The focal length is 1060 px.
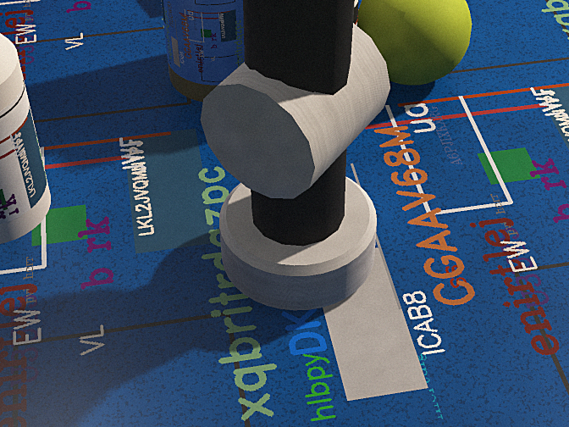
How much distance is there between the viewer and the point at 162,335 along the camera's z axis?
0.56 m

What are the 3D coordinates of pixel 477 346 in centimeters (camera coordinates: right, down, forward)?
(10.1, 7.0, 55.1)

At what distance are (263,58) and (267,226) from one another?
4.28 inches

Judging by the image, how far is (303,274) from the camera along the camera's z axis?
21.52 inches

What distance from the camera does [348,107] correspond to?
0.50 meters

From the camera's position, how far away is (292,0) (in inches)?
17.71

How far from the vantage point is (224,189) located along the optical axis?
2.099 feet

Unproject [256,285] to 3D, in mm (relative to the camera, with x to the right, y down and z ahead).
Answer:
(-15, 38, 561)

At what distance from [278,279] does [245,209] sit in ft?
0.16

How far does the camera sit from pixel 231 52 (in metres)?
0.67

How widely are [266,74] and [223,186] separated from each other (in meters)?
0.17

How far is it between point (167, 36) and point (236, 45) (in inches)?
1.92

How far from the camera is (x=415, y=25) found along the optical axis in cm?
65.9

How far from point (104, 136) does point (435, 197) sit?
21.4 cm

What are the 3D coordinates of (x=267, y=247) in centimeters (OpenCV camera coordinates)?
(-0.9, 1.8, 55.6)

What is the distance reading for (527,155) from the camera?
65.8 centimetres

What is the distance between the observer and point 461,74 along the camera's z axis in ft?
2.35

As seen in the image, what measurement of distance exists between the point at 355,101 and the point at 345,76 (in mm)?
14
